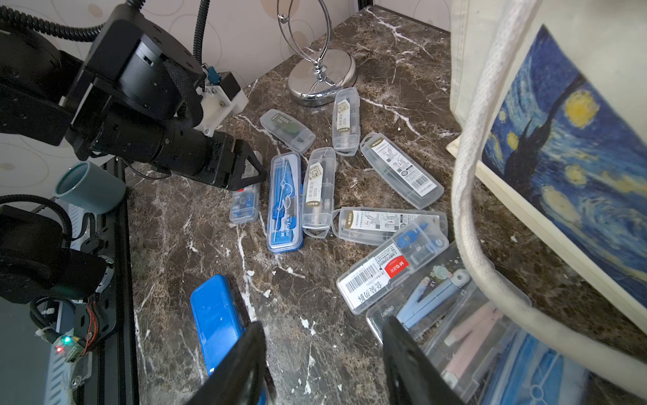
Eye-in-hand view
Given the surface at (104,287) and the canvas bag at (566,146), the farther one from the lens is the surface at (104,287).
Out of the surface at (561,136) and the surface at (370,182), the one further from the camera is the surface at (370,182).
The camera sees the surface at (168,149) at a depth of 25.0 cm.
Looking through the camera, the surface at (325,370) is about 23.8 cm away.
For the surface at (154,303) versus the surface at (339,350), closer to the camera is the surface at (339,350).
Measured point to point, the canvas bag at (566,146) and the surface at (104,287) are 56.3 cm apart.
